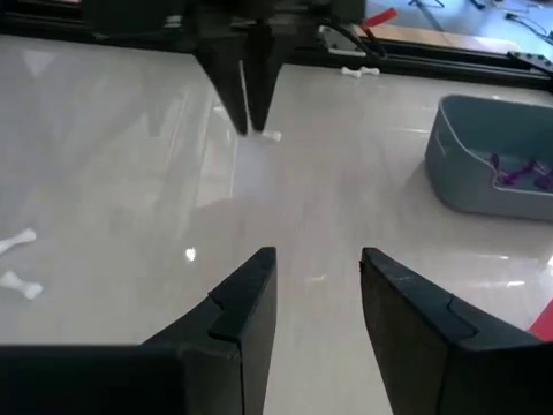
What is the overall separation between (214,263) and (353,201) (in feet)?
0.416

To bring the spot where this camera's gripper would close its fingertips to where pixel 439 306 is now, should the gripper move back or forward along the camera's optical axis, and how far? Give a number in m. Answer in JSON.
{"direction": "back", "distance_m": 0.039}

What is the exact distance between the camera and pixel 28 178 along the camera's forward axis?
0.941 feet

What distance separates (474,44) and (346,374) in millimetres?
618

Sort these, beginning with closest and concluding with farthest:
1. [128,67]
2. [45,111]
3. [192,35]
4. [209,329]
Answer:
[209,329], [192,35], [45,111], [128,67]

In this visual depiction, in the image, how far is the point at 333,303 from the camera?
241 millimetres

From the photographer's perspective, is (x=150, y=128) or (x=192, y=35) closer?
(x=192, y=35)

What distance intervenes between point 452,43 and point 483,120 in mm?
328

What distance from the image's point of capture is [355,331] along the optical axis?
0.229 meters

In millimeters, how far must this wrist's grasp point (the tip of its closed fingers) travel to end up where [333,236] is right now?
174

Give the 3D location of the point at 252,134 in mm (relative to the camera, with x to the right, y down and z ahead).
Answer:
(-22, -70, 358)

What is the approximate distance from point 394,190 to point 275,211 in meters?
0.111

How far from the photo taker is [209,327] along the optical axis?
6.3 cm

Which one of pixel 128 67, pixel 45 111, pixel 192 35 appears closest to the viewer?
pixel 192 35

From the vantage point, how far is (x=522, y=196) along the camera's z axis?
28.2 cm

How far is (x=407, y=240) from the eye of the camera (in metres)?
0.286

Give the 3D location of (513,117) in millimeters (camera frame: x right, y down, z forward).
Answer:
(223, -85, 340)

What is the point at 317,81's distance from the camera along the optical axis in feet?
1.473

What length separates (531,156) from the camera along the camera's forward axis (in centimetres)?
36.3

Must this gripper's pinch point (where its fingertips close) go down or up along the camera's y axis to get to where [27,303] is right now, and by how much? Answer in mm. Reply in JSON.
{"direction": "down", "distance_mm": 37}

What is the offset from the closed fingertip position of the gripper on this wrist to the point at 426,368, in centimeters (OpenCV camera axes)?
(1.2, 1.2, -4.2)

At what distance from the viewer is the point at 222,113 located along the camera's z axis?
1.242 feet

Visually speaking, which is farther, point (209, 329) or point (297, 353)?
point (297, 353)

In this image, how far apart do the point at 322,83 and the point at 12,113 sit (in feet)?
1.034

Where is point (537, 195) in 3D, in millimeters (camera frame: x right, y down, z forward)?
(204, -9, 281)

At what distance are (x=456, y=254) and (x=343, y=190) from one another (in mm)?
102

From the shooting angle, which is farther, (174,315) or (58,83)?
(58,83)
